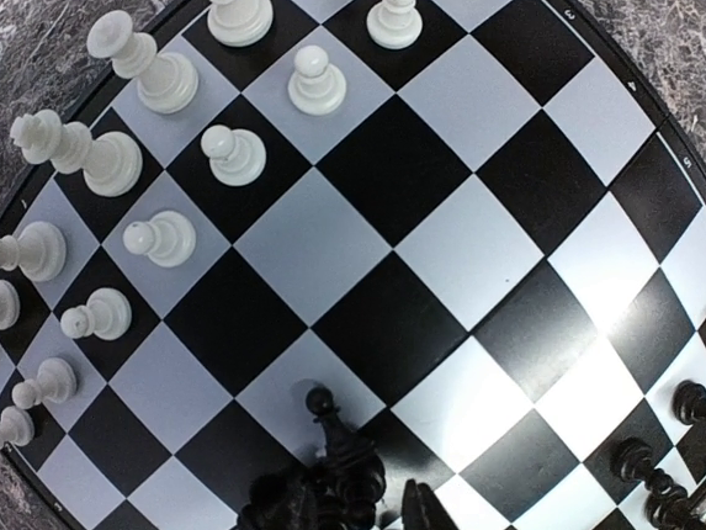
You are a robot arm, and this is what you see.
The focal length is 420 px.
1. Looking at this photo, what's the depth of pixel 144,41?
around 8.6 cm
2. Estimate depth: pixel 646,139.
around 11.3 cm
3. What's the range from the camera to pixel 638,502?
around 11.8 cm
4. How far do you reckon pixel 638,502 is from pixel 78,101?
around 24.8 cm
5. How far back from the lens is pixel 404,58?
around 11.3 cm
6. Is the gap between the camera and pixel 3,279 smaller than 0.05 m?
no
